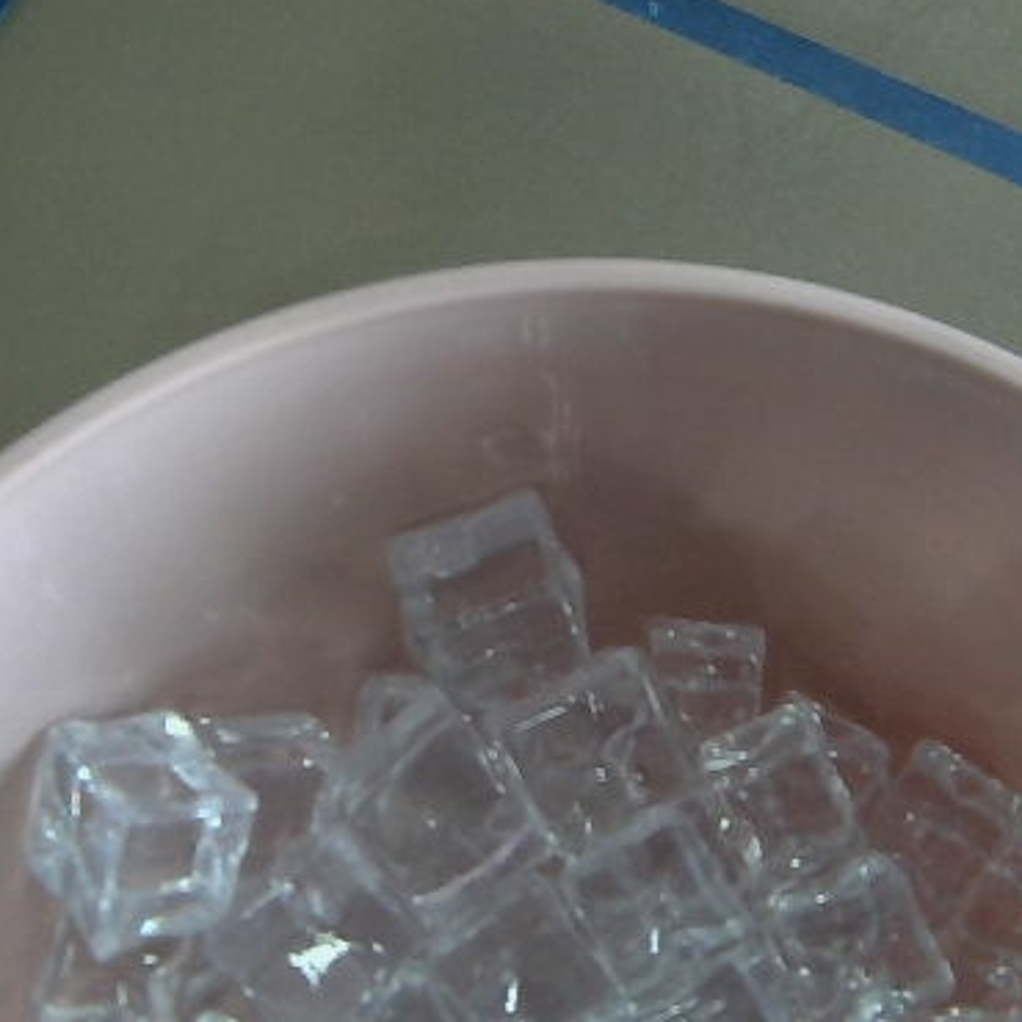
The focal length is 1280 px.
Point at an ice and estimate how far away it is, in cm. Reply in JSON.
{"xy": [139, 835], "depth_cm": 17.1}
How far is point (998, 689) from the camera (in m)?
0.181
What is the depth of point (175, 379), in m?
0.134
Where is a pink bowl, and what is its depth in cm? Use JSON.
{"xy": [973, 559], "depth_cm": 16.7}
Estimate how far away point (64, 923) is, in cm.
17.3
